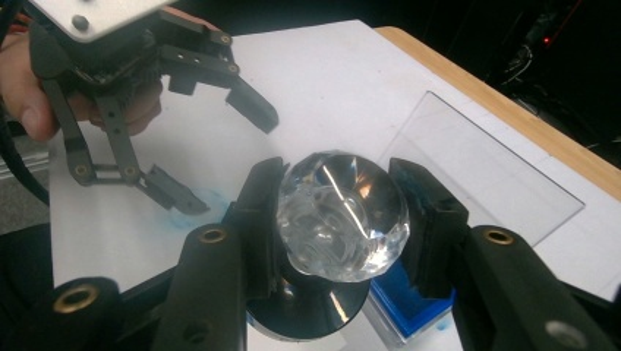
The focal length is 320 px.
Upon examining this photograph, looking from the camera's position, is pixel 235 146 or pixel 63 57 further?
pixel 235 146

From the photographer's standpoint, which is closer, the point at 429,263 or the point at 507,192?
the point at 429,263

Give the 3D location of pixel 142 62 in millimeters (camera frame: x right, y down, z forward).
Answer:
(-99, -67, 188)

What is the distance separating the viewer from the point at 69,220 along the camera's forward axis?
0.821ft

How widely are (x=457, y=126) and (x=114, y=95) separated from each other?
23.9 cm

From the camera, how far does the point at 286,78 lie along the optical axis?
1.404 ft

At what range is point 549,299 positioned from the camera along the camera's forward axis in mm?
53

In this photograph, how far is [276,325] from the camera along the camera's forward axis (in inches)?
3.94

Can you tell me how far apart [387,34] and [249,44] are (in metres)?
0.280

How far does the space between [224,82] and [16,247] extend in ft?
1.038

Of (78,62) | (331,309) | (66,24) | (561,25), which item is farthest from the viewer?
(561,25)

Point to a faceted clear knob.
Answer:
[341, 215]

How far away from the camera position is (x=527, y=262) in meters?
0.062

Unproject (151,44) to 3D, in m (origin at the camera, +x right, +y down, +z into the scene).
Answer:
(-0.094, -0.078, 0.188)

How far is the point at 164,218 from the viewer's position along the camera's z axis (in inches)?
10.26

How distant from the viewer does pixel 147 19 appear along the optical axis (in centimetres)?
18.7

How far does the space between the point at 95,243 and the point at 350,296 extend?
222 millimetres

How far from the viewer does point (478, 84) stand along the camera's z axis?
1.689 feet
